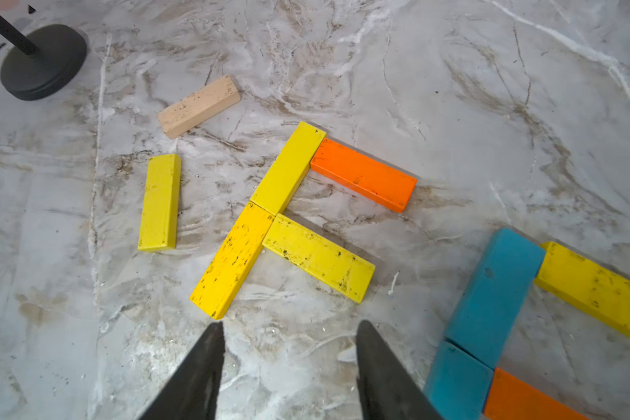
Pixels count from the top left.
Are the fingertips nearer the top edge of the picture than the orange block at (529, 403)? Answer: Yes.
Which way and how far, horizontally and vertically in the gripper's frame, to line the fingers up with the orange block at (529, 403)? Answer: The in-plane displacement from the gripper axis to the orange block at (529, 403) amounts to 14.8 centimeters to the right and 10.2 centimeters down.
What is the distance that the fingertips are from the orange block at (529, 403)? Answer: About 18.3 centimeters.
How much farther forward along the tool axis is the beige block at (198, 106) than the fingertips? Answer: 23.5 centimeters or so.
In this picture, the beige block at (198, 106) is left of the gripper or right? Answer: Looks like left.
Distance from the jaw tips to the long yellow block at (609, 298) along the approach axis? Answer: About 6.9 centimeters, forward only.
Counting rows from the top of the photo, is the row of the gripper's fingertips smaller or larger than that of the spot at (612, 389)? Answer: The row number is smaller for the gripper's fingertips.
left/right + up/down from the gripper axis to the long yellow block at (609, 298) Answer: The gripper should go 21.2 centimeters to the right and 5.8 centimeters down.
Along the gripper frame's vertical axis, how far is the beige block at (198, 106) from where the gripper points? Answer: 2.5 centimeters up relative to the gripper axis.
